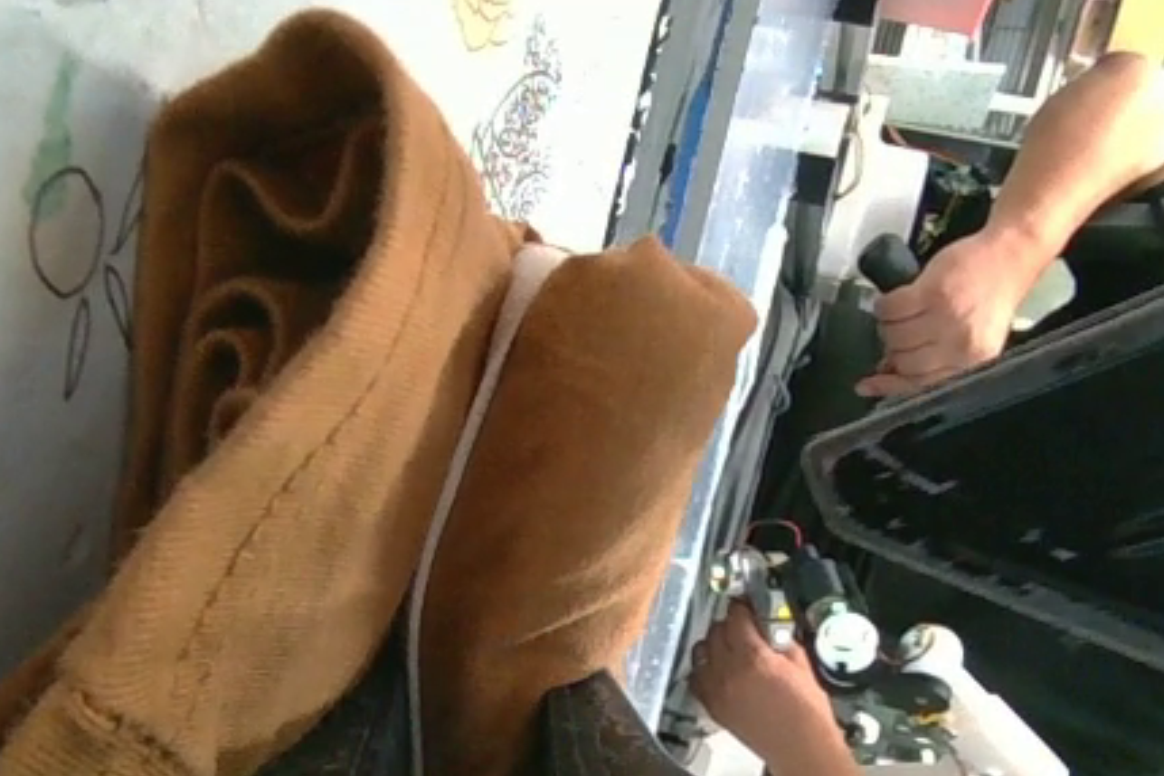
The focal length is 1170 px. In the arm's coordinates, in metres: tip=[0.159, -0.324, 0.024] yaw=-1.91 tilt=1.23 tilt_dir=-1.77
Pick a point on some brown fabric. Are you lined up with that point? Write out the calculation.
Brown fabric: at (93, 731)
Where the gripper would land, going straight down: (354, 649)
Offset right in the picture ≈ -0.055 m
Offset up in the picture ≈ 0.053 m (measured parallel to the ground, though from here the point appears below the landing spot)
Picture right, in the arm's axes = (cos(yaw), sin(yaw)) = (cos(-1.91), sin(-1.91)) = (-0.333, -0.943)
Picture up, in the arm's axes = (-sin(yaw), cos(yaw)) = (0.943, -0.333)
Move = offset right × picture right + offset up × picture up = -0.055 × (-0.333, -0.943) + 0.053 × (0.943, -0.333) = (0.068, 0.034) m
Target = tip + move = (0.159, -0.324) + (0.068, 0.034) = (0.227, -0.290) m
Length of the move = √(0.068² + 0.034²) = 0.076 m
Lined up (within 0.02 m)? 0.076 ≥ 0.02, so no
